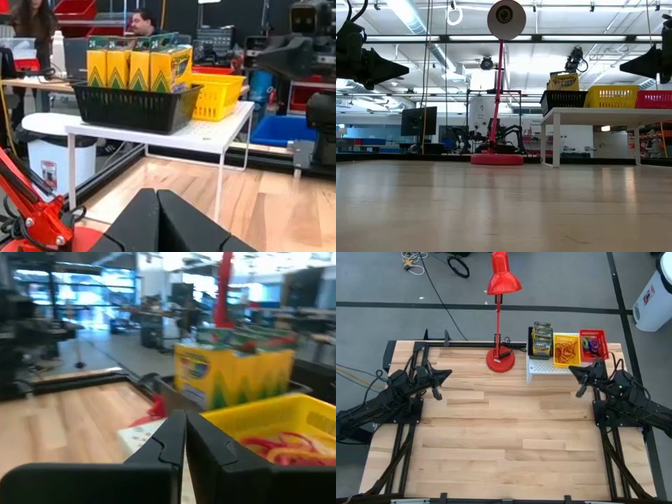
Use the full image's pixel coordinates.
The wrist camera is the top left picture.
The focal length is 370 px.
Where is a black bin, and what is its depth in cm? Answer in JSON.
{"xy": [138, 107], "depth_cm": 45.6}
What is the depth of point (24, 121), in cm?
208.5
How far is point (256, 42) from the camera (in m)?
0.632
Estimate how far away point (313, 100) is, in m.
0.683
